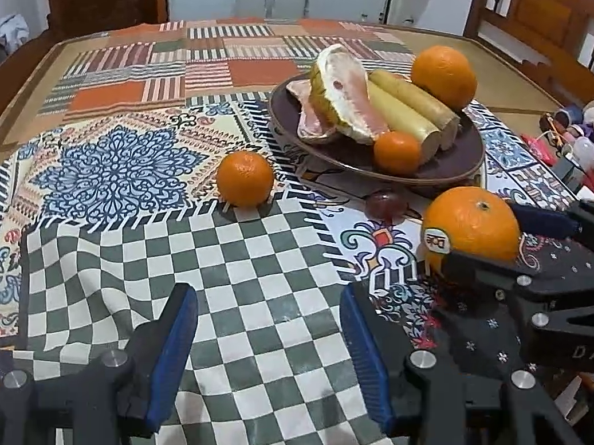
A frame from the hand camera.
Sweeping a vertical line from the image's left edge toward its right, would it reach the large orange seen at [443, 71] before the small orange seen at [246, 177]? no
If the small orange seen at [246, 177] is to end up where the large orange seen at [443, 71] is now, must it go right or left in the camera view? right
